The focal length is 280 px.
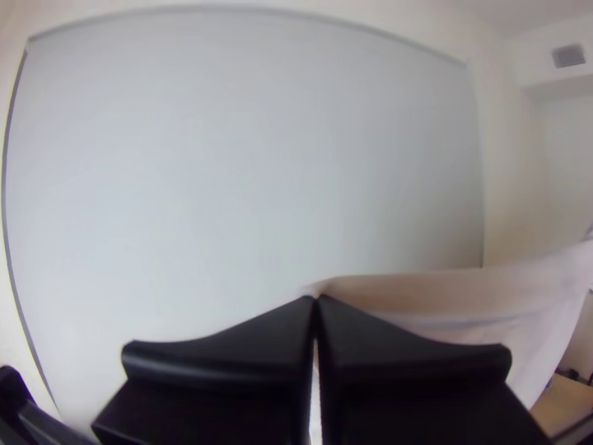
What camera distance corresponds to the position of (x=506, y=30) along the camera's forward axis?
1173 mm

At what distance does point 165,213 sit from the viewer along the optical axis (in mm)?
719

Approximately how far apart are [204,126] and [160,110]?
14.5cm

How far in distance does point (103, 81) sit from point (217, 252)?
25.10 inches

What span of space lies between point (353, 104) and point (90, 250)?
3.063 feet

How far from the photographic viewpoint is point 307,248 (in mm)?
836

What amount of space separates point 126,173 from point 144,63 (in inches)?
13.32

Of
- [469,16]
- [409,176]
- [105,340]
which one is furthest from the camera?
[469,16]

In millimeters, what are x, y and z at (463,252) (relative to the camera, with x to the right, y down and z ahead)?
(701, 125, 1048)

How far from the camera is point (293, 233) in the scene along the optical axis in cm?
82.2

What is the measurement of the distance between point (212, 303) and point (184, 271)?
0.395ft

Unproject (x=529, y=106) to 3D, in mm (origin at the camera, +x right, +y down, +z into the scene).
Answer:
(1485, -765, 1253)

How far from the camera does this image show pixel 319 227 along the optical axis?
0.845 meters

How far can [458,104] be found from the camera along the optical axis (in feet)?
3.363

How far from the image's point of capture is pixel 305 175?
2.723 ft

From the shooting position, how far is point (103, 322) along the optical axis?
0.667 metres

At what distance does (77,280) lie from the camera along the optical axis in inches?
25.31

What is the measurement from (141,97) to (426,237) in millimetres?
1062

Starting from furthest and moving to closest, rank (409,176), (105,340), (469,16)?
1. (469,16)
2. (409,176)
3. (105,340)

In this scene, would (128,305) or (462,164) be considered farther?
(462,164)

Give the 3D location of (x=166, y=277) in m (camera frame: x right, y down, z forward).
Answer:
(-0.363, 0.150, 0.725)

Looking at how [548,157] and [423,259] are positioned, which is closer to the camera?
[423,259]
